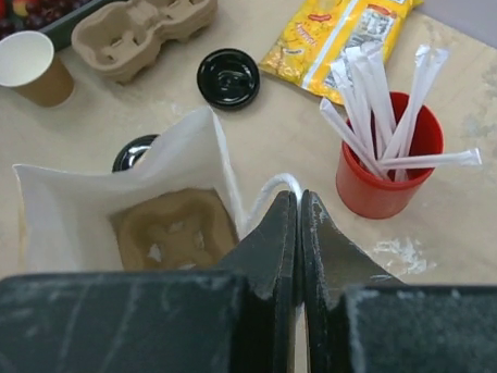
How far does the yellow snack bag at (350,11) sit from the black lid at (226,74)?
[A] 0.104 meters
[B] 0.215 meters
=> [B] 0.215 meters
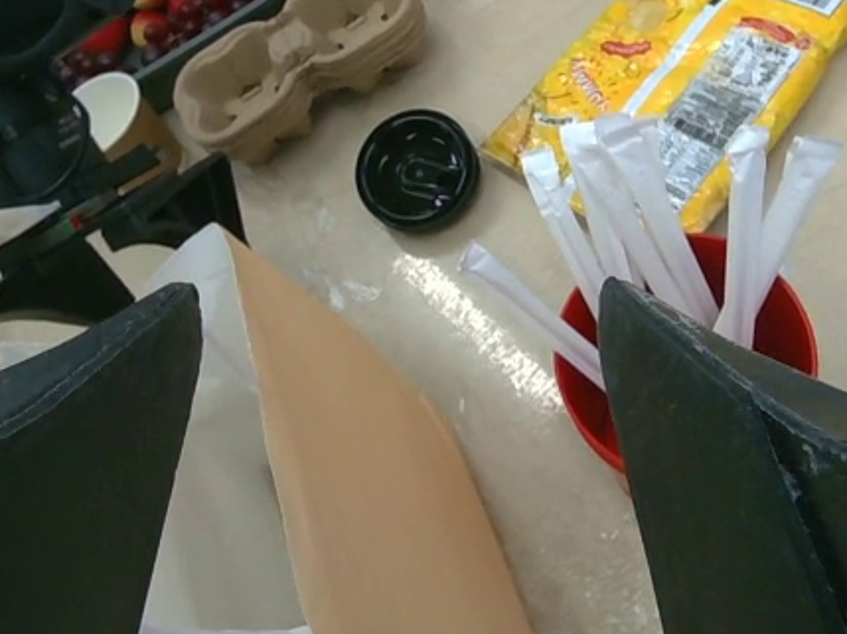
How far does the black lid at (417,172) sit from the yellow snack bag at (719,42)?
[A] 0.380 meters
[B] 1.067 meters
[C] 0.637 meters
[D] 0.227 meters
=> [D] 0.227 meters
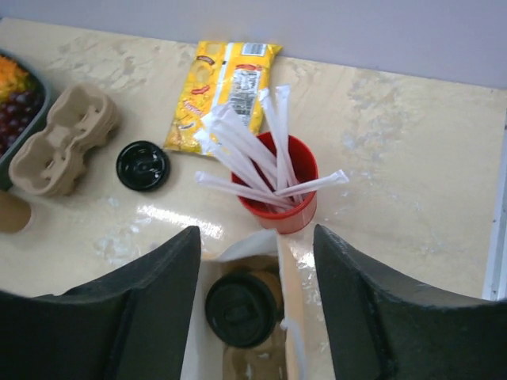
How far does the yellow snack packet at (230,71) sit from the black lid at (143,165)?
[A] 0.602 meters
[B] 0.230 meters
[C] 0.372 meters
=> [B] 0.230 meters
